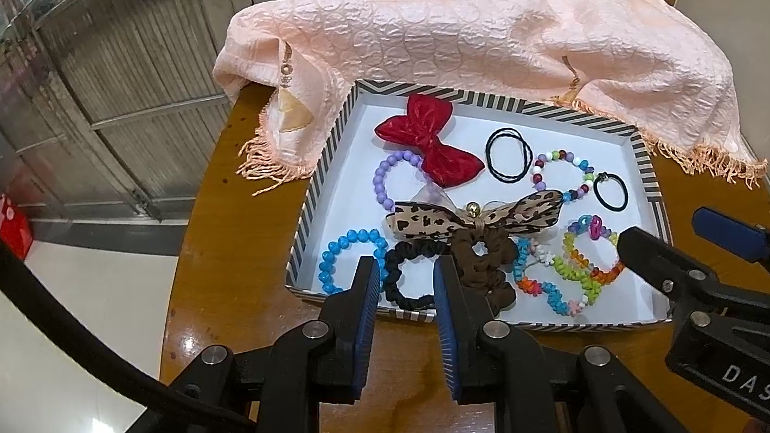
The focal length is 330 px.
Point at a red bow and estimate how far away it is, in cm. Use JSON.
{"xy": [448, 165], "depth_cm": 30.6}
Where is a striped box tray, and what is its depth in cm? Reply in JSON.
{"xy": [340, 199], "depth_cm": 29.8}
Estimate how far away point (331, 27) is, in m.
0.316
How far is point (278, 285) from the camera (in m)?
0.255
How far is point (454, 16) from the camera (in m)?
0.309
